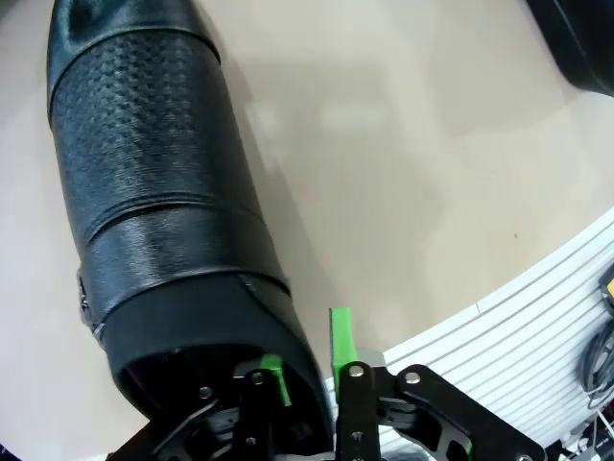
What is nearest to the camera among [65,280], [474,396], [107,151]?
[107,151]

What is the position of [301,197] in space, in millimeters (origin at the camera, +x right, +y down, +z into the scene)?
(-4, -20, 175)

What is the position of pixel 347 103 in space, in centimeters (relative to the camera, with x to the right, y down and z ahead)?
(1.9, -6.5, 16.1)

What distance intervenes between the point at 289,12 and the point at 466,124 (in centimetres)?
10.8

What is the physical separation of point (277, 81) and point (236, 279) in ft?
0.330

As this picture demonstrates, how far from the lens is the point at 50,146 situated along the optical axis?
0.154 metres

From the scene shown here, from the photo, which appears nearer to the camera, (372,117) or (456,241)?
(372,117)

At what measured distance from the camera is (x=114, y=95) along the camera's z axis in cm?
10.5

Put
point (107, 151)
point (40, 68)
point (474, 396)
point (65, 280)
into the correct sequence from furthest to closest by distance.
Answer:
point (474, 396), point (65, 280), point (40, 68), point (107, 151)

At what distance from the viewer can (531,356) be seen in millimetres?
412

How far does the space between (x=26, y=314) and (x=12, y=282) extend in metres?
0.026

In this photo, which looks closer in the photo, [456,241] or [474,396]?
[456,241]

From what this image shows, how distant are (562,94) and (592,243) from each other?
0.309m

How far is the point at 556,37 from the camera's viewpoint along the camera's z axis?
0.139m

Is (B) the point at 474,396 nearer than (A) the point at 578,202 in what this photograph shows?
No

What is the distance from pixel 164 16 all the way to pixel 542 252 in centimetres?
25.1

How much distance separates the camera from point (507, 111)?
16.5 centimetres

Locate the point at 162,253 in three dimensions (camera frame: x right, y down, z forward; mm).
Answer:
(-44, 5, 98)

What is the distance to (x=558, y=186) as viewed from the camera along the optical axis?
0.182m

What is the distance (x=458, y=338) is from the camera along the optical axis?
384mm

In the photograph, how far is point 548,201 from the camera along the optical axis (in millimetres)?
185

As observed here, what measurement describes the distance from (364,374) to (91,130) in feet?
0.416

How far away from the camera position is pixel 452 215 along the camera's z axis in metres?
0.184
